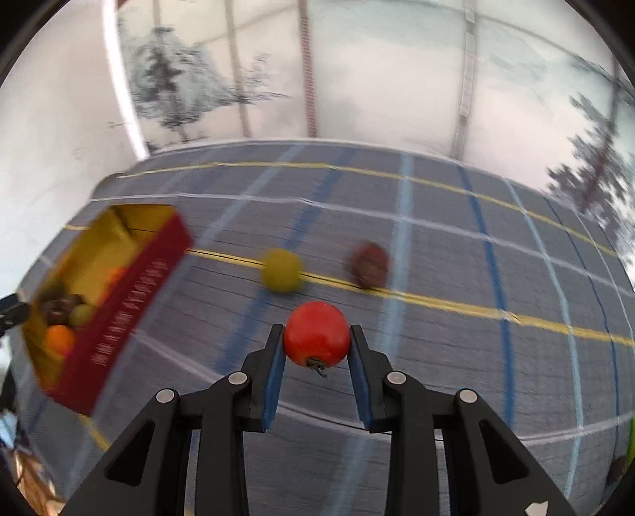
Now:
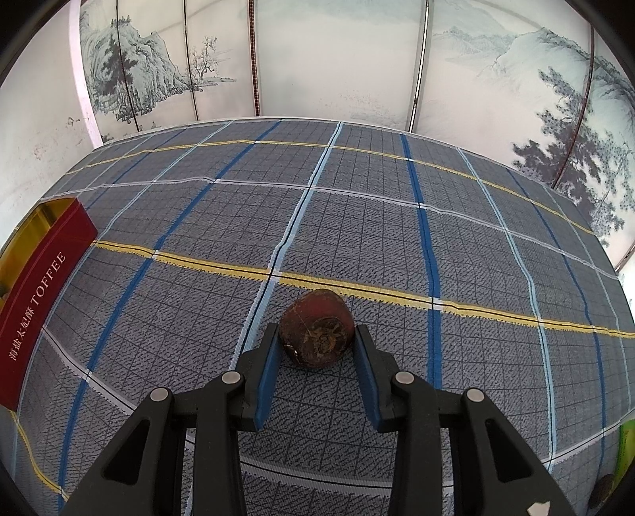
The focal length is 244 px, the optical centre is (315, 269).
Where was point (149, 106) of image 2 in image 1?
[195, 115]
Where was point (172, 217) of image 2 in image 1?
[282, 235]
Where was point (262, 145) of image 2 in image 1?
[344, 171]
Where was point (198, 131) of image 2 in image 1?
[268, 150]
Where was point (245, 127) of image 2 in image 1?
[317, 150]
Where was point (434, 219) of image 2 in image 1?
[495, 248]
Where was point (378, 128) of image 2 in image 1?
[438, 158]
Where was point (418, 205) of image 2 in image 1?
[483, 236]
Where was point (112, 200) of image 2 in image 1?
[199, 210]
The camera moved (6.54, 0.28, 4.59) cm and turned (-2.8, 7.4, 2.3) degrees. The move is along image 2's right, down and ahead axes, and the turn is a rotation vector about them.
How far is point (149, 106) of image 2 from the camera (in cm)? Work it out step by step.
In image 1: (195, 115)
Lens distortion: too large to triangulate
Depth ≈ 86.1 cm
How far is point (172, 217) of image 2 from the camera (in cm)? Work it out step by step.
In image 1: (282, 235)
Lens distortion: too large to triangulate
Depth ≈ 19.3 cm
